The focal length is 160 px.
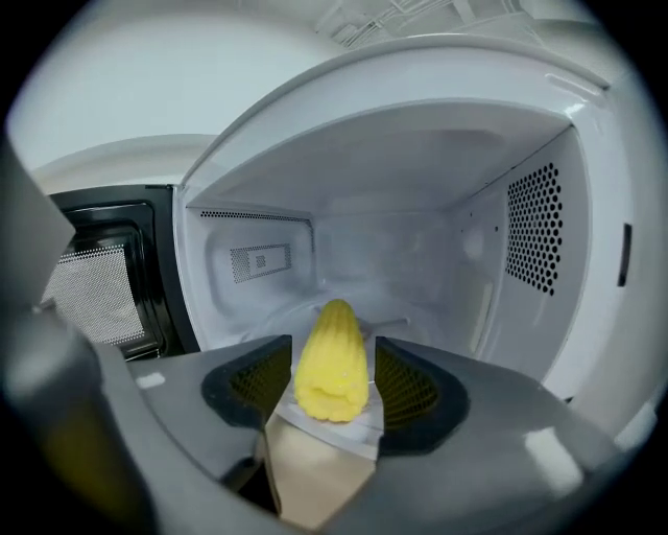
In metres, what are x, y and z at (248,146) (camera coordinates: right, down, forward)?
(-0.053, -0.072, 0.077)

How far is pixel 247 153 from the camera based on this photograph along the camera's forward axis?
0.079 m

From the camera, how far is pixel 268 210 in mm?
246

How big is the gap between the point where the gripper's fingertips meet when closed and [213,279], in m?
0.174

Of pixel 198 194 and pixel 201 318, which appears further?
pixel 201 318

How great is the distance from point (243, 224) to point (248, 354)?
0.213 m

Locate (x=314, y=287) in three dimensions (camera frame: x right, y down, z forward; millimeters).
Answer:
(-49, 59, 377)

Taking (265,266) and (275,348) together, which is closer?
(275,348)

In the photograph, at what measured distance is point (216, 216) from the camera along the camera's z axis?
0.170m

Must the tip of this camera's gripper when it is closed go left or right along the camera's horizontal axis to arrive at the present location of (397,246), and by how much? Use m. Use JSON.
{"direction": "right", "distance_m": 0.136}

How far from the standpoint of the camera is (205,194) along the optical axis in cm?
11.9

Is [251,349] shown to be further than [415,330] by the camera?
No

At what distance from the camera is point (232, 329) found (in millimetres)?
194

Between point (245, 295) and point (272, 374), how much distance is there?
0.691 feet

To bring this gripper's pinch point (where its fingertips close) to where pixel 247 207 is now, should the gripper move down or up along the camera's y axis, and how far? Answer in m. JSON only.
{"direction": "up", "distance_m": 0.135}

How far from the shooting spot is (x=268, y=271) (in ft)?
0.985

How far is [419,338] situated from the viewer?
176 millimetres

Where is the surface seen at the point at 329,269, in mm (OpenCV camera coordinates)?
(-14, 14, 396)

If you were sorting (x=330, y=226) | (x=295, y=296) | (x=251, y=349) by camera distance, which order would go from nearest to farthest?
(x=251, y=349)
(x=295, y=296)
(x=330, y=226)

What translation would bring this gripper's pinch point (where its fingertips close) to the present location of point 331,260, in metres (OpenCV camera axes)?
(-0.002, -0.060, 0.285)

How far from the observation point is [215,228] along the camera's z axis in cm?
17.4

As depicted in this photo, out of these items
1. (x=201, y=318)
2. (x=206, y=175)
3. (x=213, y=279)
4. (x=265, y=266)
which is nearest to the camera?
(x=206, y=175)

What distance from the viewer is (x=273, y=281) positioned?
309mm

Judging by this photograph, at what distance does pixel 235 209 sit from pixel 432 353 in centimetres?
25.5

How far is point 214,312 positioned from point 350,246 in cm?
29.2

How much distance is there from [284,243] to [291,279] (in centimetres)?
8.1

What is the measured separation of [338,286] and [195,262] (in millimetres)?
284
